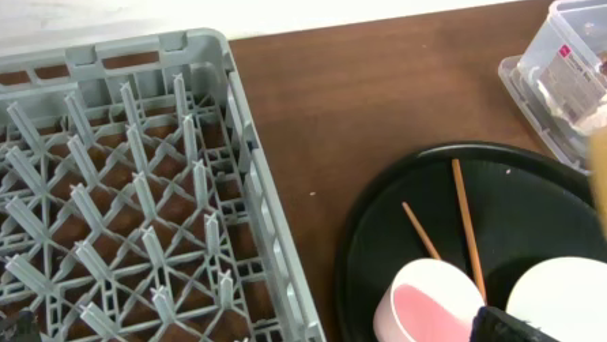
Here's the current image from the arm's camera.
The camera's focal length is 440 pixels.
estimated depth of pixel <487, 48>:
66.5 centimeters
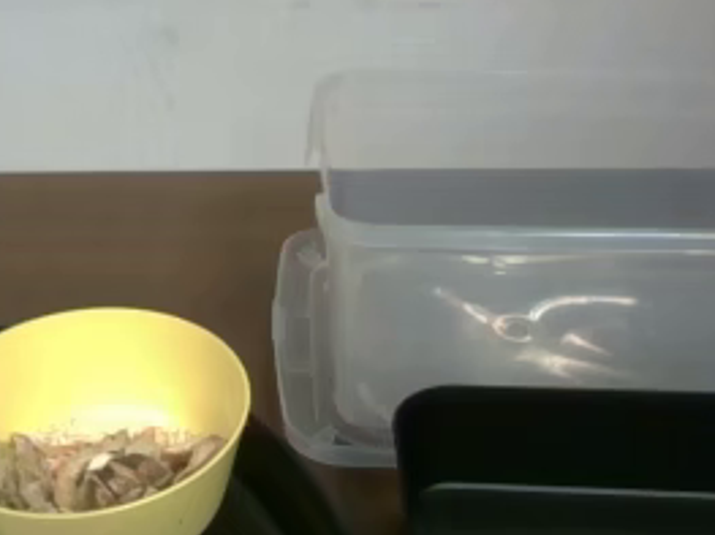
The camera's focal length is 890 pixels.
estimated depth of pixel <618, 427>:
34.6 centimeters
